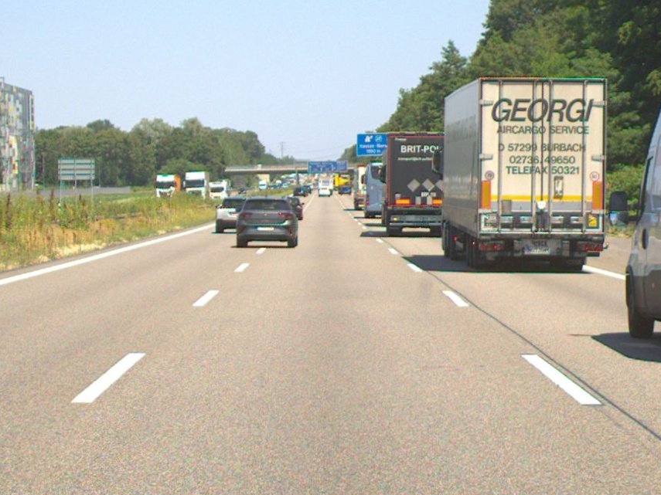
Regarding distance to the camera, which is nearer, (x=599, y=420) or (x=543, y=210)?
(x=599, y=420)

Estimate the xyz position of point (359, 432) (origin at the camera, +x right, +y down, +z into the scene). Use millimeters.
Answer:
(191, 1212, 17459)

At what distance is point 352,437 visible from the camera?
17.2 metres

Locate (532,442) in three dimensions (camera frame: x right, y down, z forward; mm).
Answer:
(1280, 1231, 16819)

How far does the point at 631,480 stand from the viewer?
1453cm

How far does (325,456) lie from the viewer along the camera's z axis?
1586 centimetres

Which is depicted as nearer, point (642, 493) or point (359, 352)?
point (642, 493)

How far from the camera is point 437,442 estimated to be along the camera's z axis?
1672 cm

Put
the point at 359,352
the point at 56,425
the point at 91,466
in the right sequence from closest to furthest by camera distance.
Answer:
the point at 91,466 → the point at 56,425 → the point at 359,352

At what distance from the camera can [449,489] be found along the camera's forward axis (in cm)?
1413

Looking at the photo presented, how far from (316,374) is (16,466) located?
797cm

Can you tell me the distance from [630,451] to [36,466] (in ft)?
12.0

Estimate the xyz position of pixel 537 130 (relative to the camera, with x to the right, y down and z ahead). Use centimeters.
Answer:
(414, -231, 5284)

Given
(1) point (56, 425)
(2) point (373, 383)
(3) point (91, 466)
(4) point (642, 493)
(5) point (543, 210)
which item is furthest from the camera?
(5) point (543, 210)

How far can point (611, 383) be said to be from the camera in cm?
2199

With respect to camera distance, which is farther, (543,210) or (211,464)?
(543,210)

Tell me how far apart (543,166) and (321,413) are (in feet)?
113

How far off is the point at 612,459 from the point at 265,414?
376 cm

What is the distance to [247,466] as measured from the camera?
50.4 ft

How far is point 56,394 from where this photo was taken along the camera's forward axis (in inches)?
805

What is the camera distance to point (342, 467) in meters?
15.2

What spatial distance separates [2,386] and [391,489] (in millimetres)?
7789

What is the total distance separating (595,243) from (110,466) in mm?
38315
